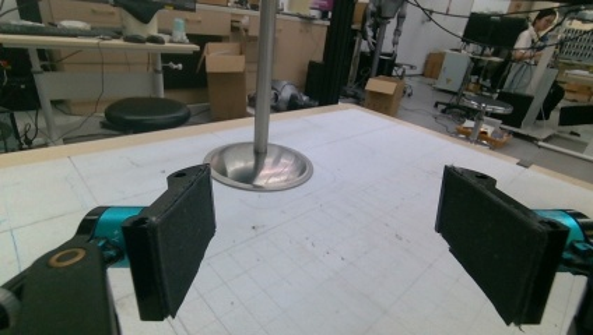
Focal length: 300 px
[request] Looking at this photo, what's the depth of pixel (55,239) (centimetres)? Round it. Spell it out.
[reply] twenty-five centimetres
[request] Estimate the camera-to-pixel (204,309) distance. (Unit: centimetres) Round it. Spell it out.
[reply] twenty-one centimetres
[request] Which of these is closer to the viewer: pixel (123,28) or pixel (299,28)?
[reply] pixel (123,28)
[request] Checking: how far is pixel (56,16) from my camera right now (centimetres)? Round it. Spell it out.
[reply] one hundred ninety-eight centimetres
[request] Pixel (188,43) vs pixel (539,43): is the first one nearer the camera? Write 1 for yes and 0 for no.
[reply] 1
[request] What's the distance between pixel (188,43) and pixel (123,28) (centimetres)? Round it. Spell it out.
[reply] thirty-one centimetres
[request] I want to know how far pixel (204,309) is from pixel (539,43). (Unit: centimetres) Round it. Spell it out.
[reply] four hundred thirty-one centimetres
